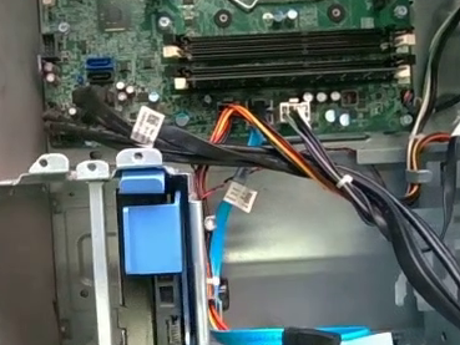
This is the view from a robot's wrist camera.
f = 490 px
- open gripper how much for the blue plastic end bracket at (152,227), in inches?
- 0.9 in.
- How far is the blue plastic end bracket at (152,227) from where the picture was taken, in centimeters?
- 18.9 cm.
